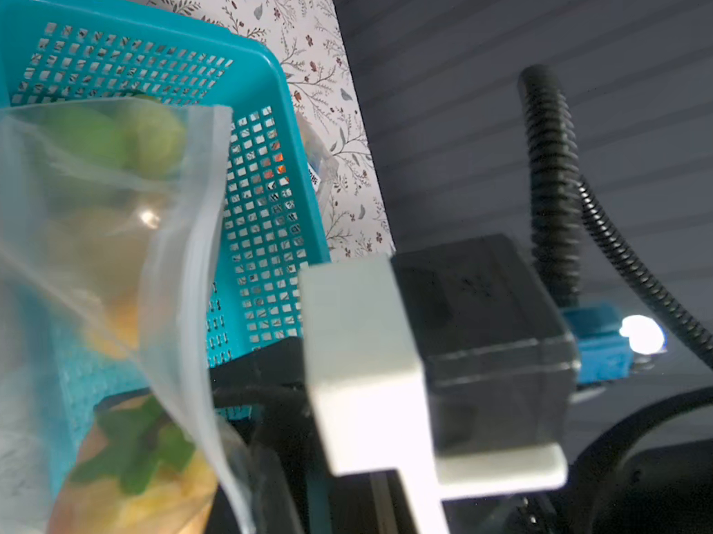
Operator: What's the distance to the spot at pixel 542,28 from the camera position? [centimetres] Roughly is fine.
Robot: 67
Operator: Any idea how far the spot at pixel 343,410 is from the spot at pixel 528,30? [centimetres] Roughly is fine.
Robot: 72
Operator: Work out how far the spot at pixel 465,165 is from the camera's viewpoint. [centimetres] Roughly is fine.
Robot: 75
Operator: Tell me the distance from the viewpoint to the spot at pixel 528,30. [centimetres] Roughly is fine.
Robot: 68
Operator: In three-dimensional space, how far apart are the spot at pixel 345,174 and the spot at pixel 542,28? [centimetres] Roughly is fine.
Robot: 32
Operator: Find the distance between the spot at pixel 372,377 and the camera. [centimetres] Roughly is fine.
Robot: 8
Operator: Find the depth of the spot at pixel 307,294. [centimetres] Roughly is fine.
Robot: 9
